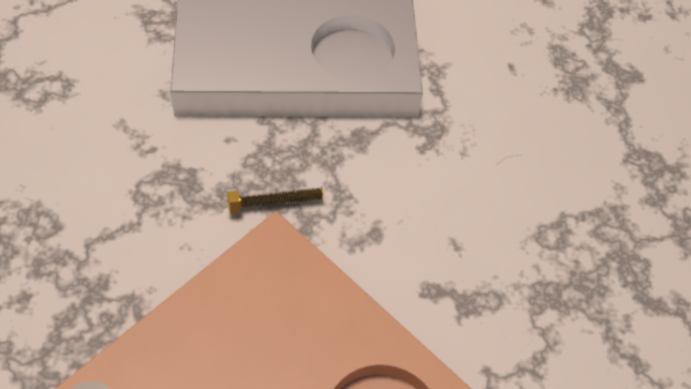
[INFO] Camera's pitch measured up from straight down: 32°
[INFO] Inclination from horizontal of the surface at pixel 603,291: 0°
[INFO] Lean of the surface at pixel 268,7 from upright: 90°
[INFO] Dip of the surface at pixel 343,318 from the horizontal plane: 0°
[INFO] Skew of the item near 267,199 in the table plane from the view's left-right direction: 9°
